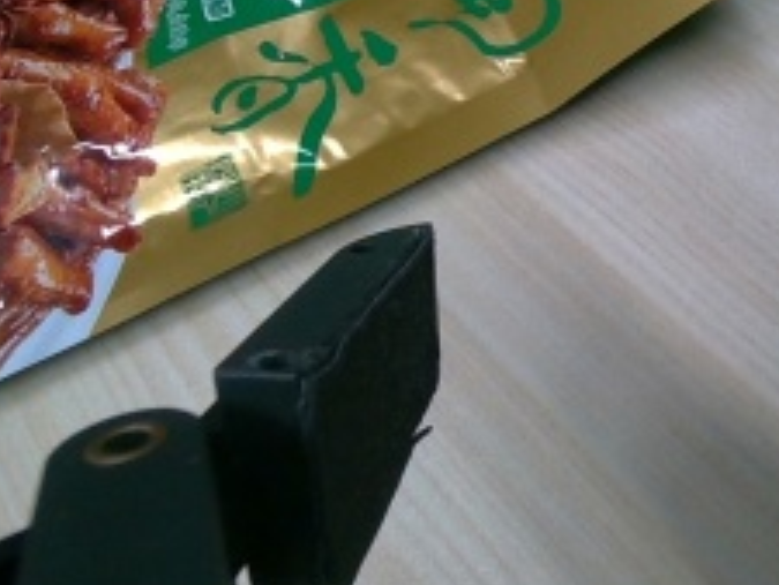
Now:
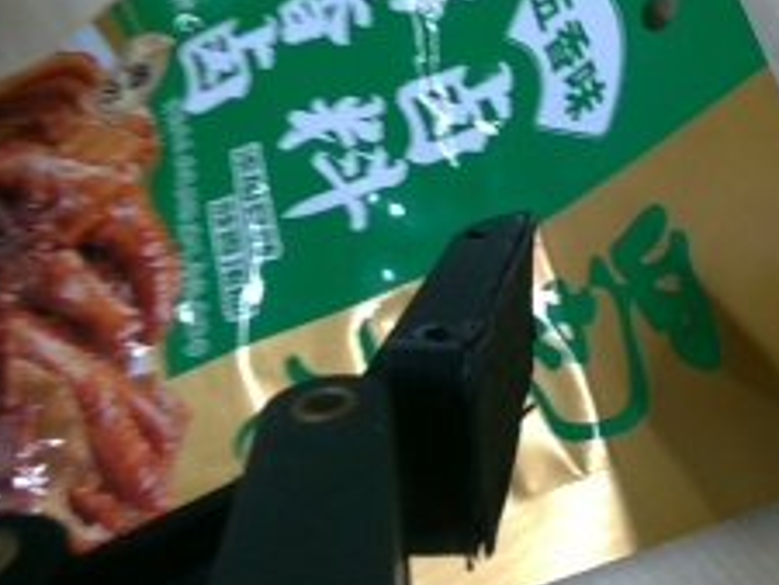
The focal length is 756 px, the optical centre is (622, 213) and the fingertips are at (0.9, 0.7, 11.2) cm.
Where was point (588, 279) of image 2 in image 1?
out of view
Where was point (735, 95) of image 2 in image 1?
out of view
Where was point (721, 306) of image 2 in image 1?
out of view
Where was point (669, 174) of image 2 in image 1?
out of view
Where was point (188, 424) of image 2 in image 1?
[168, 97]
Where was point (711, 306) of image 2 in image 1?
out of view
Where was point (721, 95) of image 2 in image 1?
out of view
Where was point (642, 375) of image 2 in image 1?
out of view
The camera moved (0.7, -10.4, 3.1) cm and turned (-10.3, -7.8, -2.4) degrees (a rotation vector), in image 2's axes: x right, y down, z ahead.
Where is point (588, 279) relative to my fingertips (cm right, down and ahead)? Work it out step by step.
Match in image 1: out of view, so can't triangulate
Depth ≈ 13.5 cm
Right of the camera = (x − centre x) × depth ÷ focal length = (588 − 622) × 13.5 ÷ 756 = -0.6 cm
Down from the camera = (y − centre y) × depth ÷ focal length = (279 − 213) × 13.5 ÷ 756 = 1.2 cm
From the fingertips = (right, down, depth) − fingertips = (-0.6, 1.2, 13.5) − (0.9, 0.7, 11.2) = (-1.5, 0.5, 2.3) cm
Is that point where the fingertips would close? no
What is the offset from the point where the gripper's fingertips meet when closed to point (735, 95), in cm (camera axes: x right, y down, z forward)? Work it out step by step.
Match in image 1: out of view, so can't triangulate
Depth ≈ 13.1 cm
Right of the camera = (x − centre x) × depth ÷ focal length = (735 − 622) × 13.1 ÷ 756 = 2.0 cm
Down from the camera = (y − centre y) × depth ÷ focal length = (95 − 213) × 13.1 ÷ 756 = -2.0 cm
From the fingertips = (right, down, depth) − fingertips = (2.0, -2.0, 13.1) − (0.9, 0.7, 11.2) = (1.1, -2.7, 1.9) cm
Is that point where the fingertips would close? no
